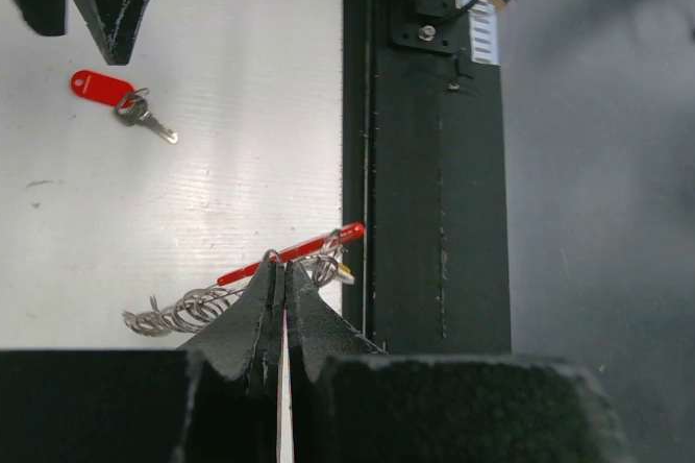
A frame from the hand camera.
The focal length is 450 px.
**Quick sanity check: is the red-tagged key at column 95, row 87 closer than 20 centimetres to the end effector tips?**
No.

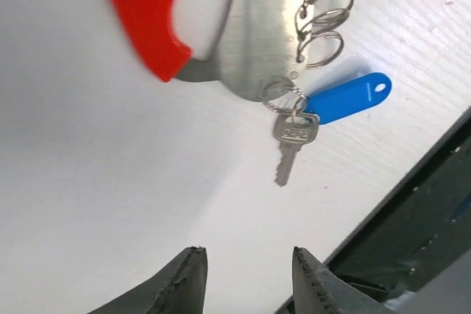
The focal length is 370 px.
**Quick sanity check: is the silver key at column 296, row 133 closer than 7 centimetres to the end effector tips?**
No.

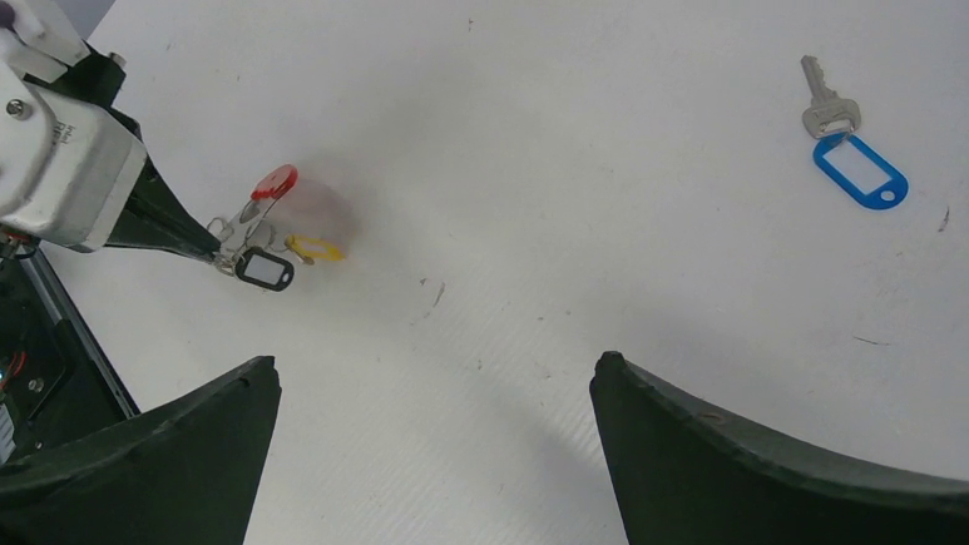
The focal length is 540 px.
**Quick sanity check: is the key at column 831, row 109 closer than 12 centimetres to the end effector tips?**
No.

